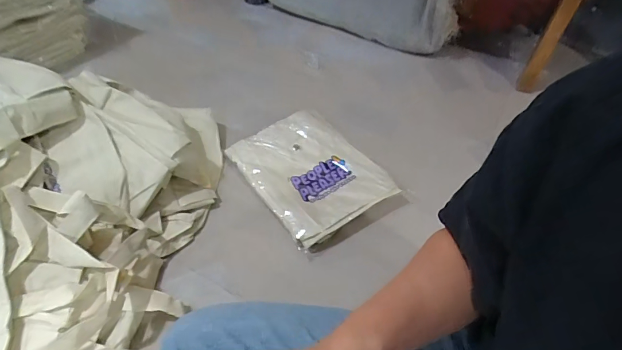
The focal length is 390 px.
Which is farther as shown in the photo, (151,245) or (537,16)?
(537,16)

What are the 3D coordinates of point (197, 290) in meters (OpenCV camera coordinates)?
(-0.189, 0.192, 0.651)

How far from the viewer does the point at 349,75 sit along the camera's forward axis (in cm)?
96.7

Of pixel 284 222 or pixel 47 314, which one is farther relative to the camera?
pixel 284 222

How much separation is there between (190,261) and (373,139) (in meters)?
0.636

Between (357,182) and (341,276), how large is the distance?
188mm

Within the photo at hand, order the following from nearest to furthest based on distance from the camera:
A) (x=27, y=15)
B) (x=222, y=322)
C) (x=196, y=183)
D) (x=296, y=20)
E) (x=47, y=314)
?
(x=222, y=322) → (x=47, y=314) → (x=196, y=183) → (x=27, y=15) → (x=296, y=20)

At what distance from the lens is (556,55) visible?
3.115 ft

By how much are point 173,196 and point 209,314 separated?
11.35 inches

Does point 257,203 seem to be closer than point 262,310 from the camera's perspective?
No

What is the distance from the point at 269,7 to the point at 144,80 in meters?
0.456

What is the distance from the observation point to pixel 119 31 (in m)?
1.111

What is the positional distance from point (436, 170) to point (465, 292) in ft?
2.704

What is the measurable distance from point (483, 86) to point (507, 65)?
0.092 metres

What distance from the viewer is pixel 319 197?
2.469 feet

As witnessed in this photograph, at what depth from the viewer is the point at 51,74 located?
67.8cm

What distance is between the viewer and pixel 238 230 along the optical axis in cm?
70.9

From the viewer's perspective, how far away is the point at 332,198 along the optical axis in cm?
73.7

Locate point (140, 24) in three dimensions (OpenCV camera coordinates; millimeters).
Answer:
(-548, -484, 1253)

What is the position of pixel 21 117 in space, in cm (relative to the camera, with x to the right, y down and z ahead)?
(-44.8, -8.8, 60.4)

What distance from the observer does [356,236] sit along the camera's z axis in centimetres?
70.7

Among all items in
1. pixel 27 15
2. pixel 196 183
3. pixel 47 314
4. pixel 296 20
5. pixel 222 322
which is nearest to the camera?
pixel 222 322

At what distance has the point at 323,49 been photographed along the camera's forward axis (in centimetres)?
109.0
